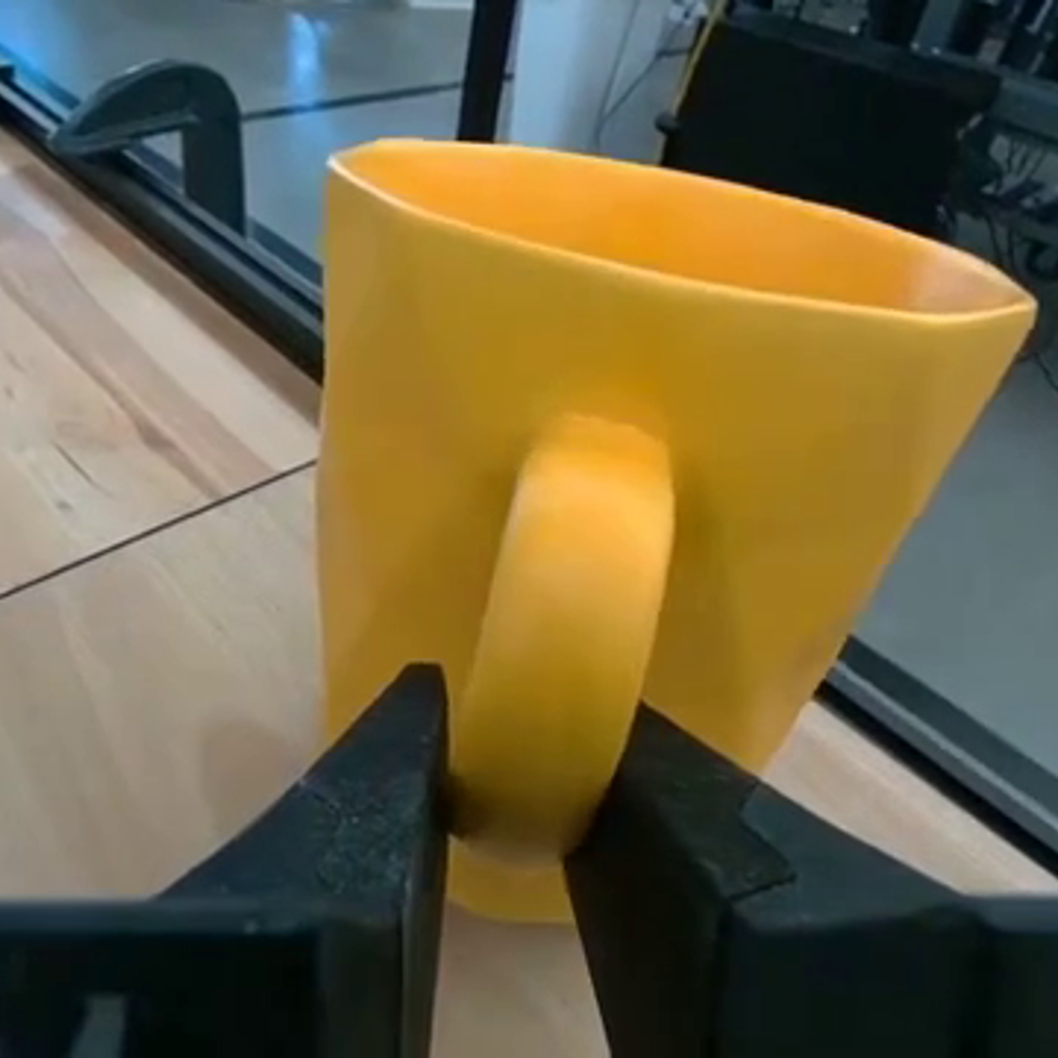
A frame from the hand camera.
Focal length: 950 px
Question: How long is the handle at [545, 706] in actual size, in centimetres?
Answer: 4.2cm.

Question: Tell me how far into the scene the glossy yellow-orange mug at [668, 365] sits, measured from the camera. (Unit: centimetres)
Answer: 9.1cm.

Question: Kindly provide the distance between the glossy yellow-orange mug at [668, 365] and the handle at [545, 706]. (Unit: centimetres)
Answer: 3.6cm.

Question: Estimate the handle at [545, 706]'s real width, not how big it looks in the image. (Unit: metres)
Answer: 0.014m.

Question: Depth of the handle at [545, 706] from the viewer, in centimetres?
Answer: 7.9cm.

